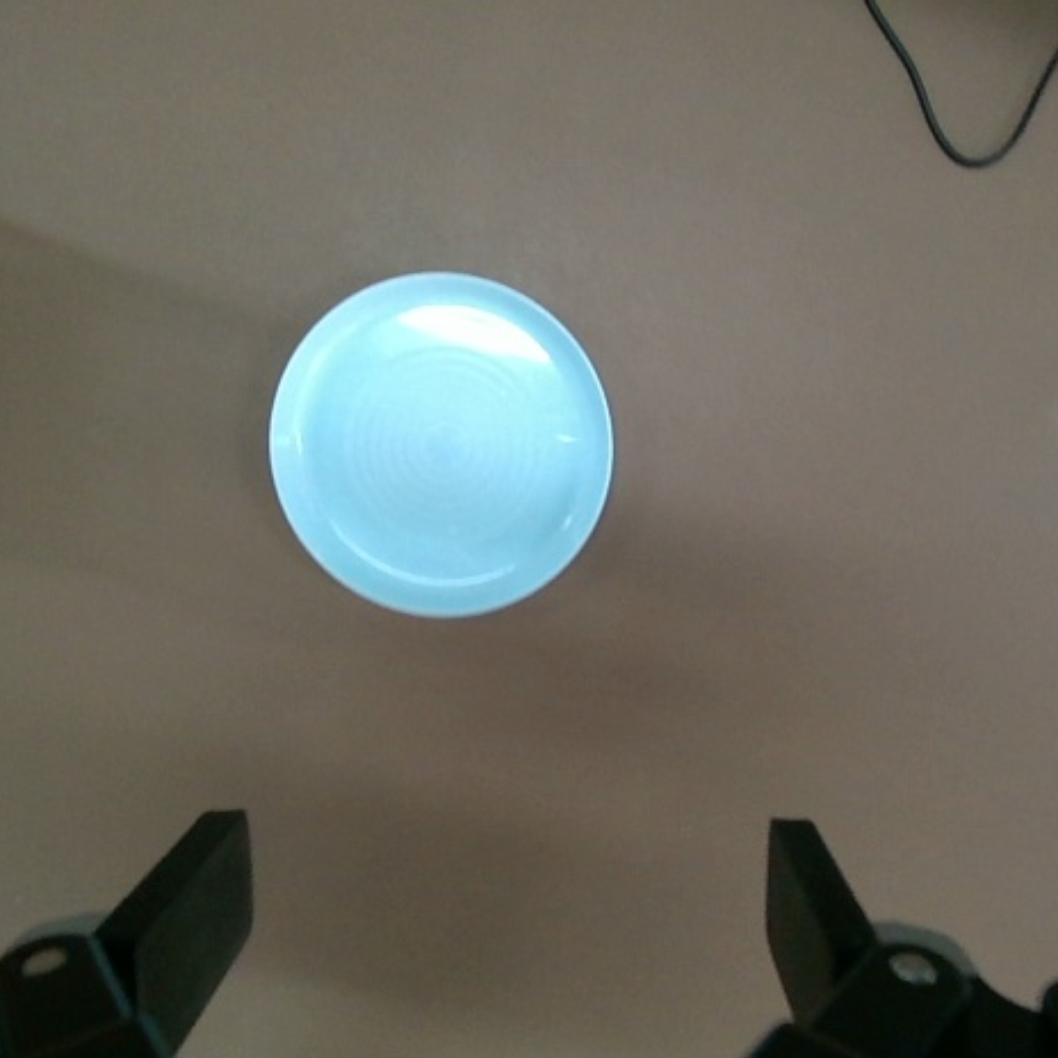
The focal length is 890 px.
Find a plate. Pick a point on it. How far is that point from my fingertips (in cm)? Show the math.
Where the fingertips would meet: pixel (517, 840), depth ≈ 16.4 cm
Plate: pixel (441, 413), depth ≈ 48.9 cm
Forward = object depth - fingertip depth = 48.9 - 16.4 = 32.5 cm
Right of the fingertips ≈ -6.4 cm
Down from the fingertips ≈ -11.8 cm
Straight-line distance = √(forward² + right² + down²) = √(32.5² + (-6.4)² + (-11.8)²) = 35.2 cm
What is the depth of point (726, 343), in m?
0.490
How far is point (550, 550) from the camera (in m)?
0.499
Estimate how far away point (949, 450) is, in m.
0.503
